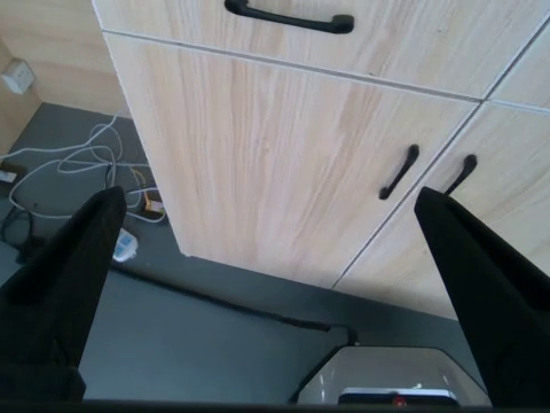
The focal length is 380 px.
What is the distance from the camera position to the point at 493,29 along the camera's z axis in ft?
1.195

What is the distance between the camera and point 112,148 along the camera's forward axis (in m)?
1.195

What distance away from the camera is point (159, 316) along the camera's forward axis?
1003 mm

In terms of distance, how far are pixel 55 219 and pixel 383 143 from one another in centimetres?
97.7

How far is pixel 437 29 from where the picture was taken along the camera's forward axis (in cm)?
37.3

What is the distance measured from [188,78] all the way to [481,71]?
325 millimetres

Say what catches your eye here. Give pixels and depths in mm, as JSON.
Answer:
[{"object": "cabinet doors", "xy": [315, 149], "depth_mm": 554}]

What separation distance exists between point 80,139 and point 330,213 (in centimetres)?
91.4

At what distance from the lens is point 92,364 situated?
3.056ft

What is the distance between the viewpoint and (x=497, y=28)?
36.2cm

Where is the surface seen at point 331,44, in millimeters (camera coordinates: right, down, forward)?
(58, -167, 404)

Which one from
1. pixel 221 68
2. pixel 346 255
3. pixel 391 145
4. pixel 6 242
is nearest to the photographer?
pixel 221 68

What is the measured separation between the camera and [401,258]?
2.621ft

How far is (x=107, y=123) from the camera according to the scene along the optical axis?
123.6 cm

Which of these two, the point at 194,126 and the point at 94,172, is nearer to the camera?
the point at 194,126

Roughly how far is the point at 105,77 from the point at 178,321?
29.13 inches

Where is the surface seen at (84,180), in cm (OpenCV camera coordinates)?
(-58.8, -8.0, 114.2)

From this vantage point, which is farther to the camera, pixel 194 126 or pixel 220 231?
pixel 220 231
